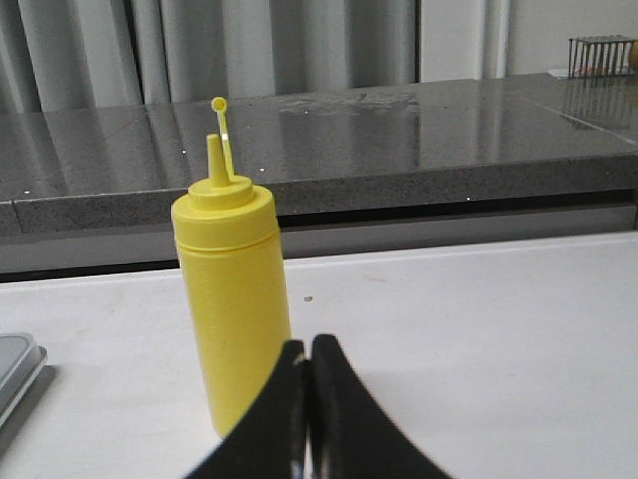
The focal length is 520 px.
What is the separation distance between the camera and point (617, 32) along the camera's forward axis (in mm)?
1089

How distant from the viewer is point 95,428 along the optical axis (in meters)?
0.375

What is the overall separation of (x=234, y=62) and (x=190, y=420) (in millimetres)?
938

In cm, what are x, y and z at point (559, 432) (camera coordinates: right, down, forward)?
(15.5, 12.4, 34.5)

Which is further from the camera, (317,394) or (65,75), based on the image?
(65,75)

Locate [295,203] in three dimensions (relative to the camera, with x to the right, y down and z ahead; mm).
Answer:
(-26, -39, 572)

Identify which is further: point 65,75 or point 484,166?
point 65,75

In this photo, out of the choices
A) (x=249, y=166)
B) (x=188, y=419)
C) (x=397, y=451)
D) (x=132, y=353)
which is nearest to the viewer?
(x=397, y=451)

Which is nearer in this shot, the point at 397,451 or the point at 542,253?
the point at 397,451

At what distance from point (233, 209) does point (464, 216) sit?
1.214 ft

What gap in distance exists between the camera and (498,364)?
16.13 inches

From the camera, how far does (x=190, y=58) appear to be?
1.109 metres

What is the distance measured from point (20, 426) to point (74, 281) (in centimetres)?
23.1

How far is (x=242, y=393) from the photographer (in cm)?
33.4

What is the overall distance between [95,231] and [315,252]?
0.831 feet

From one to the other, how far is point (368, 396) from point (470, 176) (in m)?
0.506

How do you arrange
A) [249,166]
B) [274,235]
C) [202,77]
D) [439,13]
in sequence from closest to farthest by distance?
[274,235], [249,166], [439,13], [202,77]

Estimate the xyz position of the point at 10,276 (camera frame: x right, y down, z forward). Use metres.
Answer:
(-0.359, 0.043, 0.607)

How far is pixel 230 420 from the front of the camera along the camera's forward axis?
0.347 meters

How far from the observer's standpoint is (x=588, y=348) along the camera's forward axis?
42.1 centimetres

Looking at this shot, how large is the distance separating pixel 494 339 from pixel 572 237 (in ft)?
0.749

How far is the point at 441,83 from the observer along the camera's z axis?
1048 millimetres

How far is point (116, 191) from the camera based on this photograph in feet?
1.869
